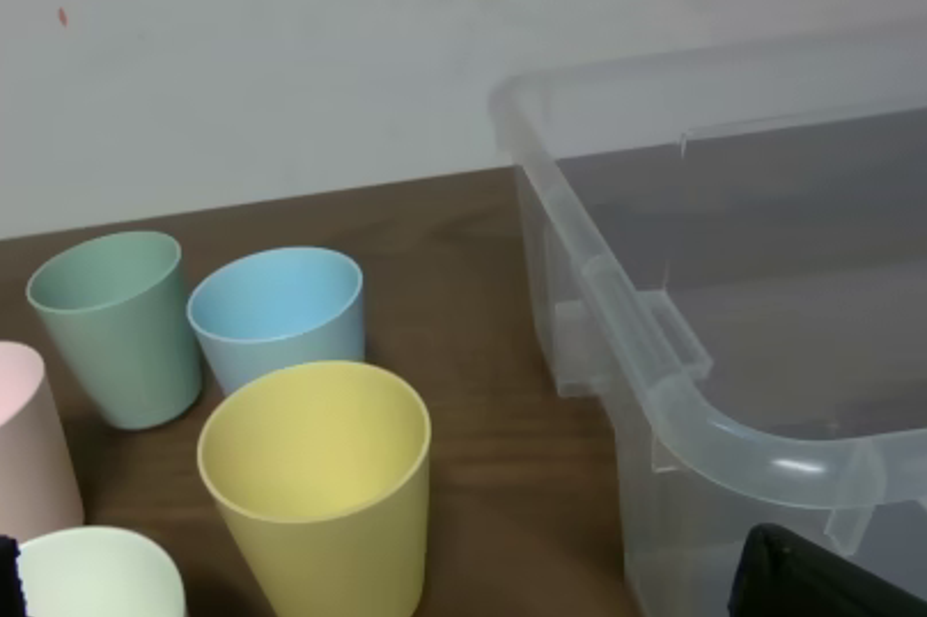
> Straight-line distance, gripper fingertips to the container at pixel 808,198?
around 39.3cm
> How far the fingers are from the yellow cup at pixel 315,441?
around 19.1cm
